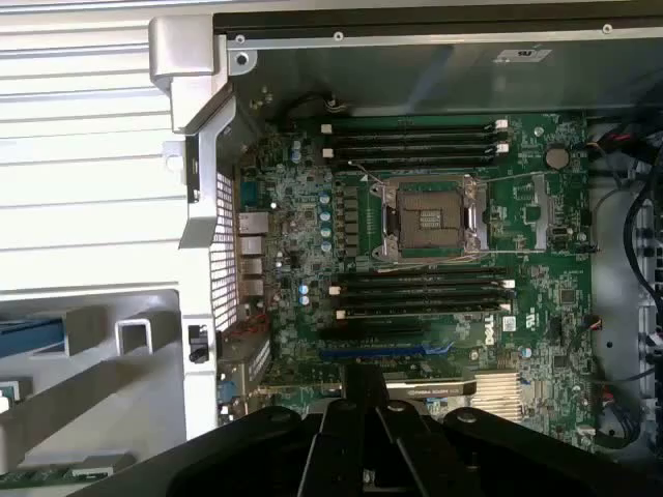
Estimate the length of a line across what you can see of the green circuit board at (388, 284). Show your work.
Real size ≈ 28.8 cm
Edge pixels: (265, 286), (589, 281)
Size in pixels = √((589 - 265)² + (286 - 281)²) = 324 px
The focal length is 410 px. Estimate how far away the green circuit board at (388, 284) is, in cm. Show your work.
Depth = focal length · real size / size in pixels = 410 · 28.8 / 324 = 36.4 cm
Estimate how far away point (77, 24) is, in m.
0.37
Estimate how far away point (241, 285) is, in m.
0.33
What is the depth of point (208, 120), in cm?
22.2
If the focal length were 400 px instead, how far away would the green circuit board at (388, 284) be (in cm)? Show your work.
Depth = focal length · real size / size in pixels = 400 · 28.8 / 324 = 35.6 cm
